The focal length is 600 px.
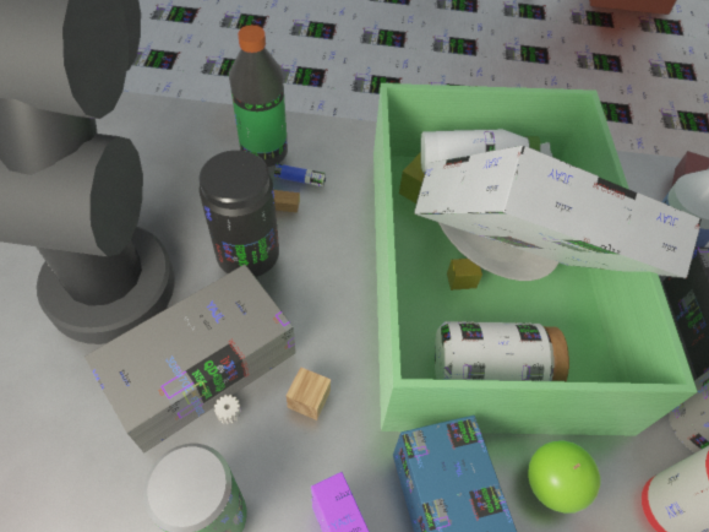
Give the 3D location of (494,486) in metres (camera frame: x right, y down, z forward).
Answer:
(0.118, 0.186, 0.514)

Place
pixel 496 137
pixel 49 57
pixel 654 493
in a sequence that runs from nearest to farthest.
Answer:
1. pixel 49 57
2. pixel 654 493
3. pixel 496 137

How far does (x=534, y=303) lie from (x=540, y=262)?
1.88 inches

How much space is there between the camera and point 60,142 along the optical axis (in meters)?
0.477

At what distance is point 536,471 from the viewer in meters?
0.553

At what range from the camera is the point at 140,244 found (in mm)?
675

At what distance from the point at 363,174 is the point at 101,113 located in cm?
38.2

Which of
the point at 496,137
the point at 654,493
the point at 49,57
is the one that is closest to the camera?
the point at 49,57

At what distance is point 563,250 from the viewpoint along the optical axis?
1.986ft

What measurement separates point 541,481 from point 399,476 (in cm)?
13.0

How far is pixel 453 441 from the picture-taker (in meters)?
0.532

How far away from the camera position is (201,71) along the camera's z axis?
70.20 inches

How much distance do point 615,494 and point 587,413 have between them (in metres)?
0.093

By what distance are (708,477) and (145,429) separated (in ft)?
1.564

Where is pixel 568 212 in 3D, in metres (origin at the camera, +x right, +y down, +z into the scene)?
(0.182, -0.045, 0.511)

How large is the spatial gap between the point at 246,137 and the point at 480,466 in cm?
47.3

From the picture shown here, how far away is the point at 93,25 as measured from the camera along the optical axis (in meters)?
0.447

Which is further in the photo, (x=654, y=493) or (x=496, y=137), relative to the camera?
(x=496, y=137)

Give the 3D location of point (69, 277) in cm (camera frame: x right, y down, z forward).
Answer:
(-27.9, 1.1, 58.4)

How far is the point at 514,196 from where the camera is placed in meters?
0.491

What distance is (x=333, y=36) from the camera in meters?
1.903

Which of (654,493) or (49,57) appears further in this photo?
(654,493)
